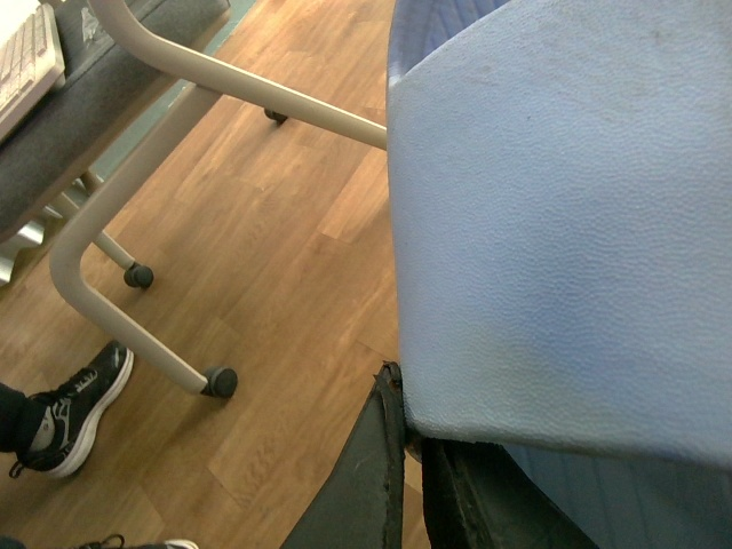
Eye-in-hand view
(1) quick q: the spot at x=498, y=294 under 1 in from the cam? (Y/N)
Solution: N
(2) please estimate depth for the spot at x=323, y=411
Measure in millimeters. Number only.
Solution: 681
